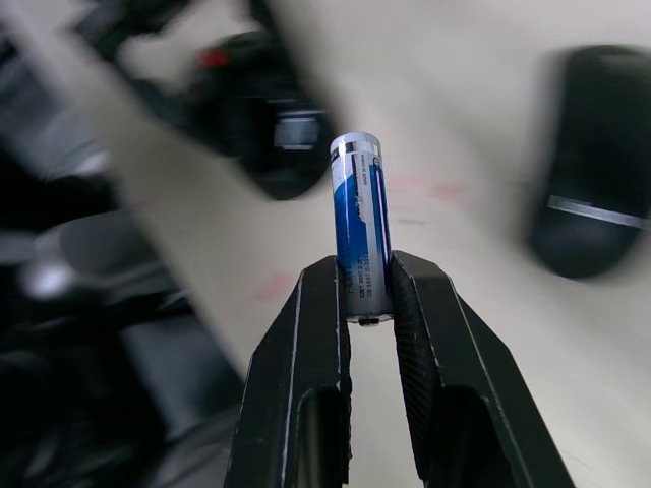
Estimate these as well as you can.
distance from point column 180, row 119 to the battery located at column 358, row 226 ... 0.148 metres
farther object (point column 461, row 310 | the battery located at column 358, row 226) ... The battery located at column 358, row 226
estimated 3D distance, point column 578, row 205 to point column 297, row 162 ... 0.131 metres
